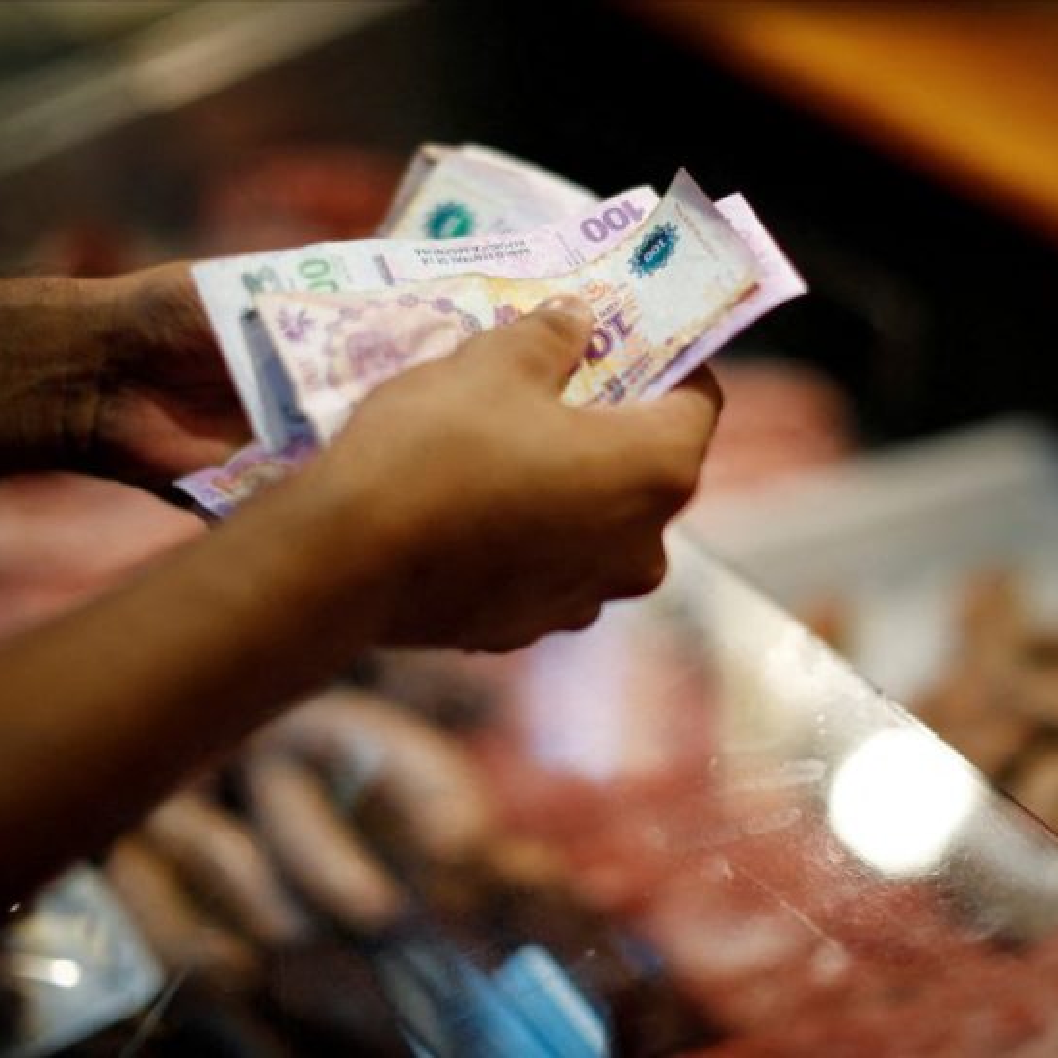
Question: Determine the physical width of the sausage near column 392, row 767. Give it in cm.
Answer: 3.5

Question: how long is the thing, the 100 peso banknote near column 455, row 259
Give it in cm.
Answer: 15.6

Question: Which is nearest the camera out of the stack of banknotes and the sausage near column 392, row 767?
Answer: stack of banknotes

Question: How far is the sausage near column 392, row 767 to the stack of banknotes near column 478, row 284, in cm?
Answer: 22.3

